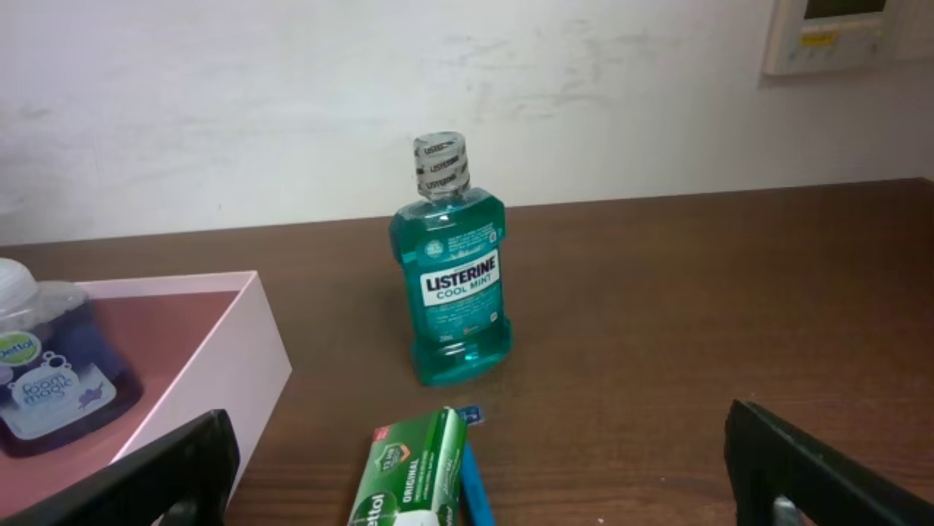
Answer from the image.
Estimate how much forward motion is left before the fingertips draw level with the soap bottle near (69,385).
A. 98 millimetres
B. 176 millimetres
B
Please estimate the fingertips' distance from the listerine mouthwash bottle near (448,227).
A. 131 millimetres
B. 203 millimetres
B
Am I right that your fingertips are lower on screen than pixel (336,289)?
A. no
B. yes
B
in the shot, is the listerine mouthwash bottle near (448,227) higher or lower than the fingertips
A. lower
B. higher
B
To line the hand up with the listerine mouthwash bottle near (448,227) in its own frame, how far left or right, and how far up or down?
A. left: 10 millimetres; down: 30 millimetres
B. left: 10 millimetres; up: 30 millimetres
A
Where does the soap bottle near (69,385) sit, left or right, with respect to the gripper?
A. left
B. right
A
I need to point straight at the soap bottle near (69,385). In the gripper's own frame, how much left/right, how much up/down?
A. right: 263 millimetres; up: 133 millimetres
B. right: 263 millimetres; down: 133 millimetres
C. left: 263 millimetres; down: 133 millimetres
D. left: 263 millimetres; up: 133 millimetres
C
